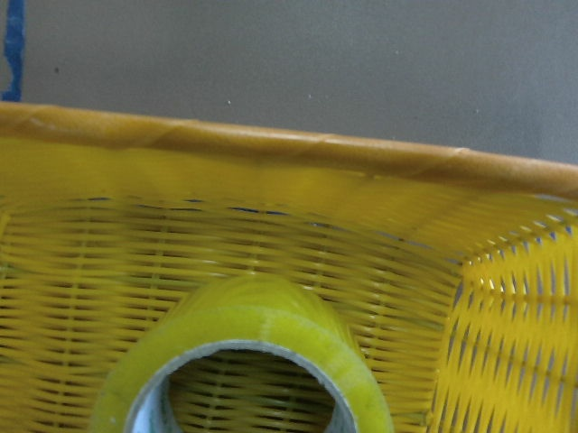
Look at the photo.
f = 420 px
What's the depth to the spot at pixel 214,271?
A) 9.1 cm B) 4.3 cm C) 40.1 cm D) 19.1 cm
D)
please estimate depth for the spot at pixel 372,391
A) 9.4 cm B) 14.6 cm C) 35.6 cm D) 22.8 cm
B)
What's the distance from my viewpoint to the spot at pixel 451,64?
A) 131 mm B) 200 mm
B)
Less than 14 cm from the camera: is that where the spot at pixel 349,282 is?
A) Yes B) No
B)
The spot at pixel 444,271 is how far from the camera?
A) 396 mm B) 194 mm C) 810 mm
B)
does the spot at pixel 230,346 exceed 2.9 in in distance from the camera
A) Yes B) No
A)
